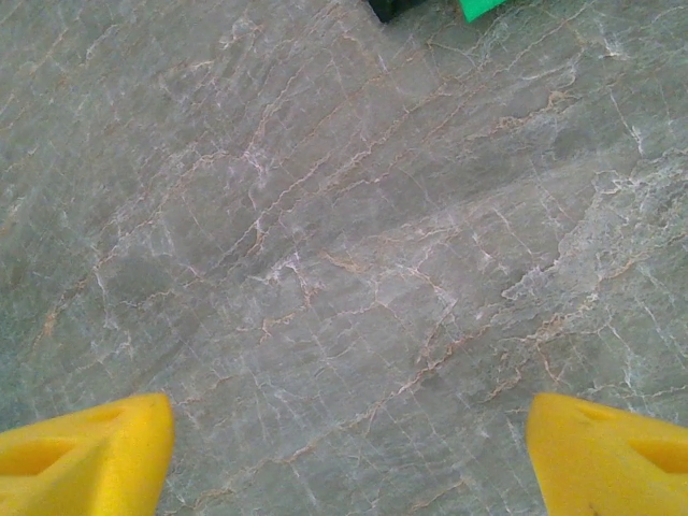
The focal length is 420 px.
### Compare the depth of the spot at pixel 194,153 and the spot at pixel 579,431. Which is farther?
The spot at pixel 194,153

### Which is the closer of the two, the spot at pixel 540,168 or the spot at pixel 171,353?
The spot at pixel 540,168

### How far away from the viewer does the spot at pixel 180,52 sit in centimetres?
28.4cm

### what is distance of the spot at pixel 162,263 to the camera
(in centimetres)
27.3cm

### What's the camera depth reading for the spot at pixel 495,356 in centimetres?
19.0cm

